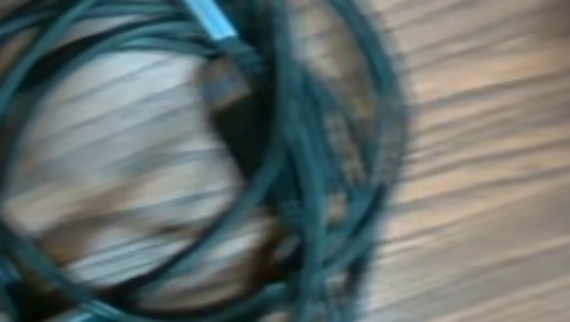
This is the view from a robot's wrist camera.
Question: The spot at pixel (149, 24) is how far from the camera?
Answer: 177 mm or so.

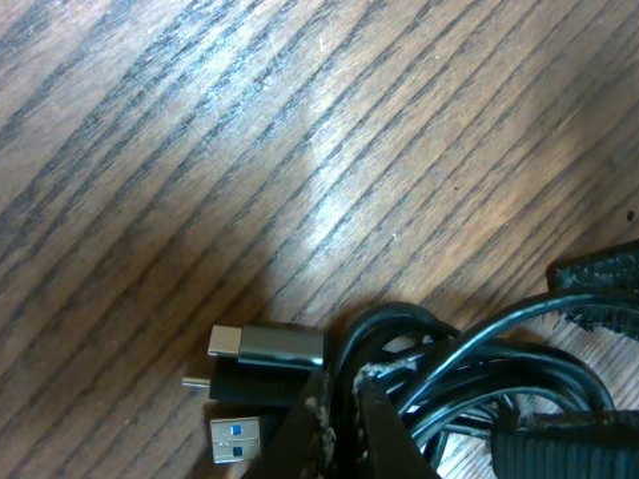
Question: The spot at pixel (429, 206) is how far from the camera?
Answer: 120 mm or so.

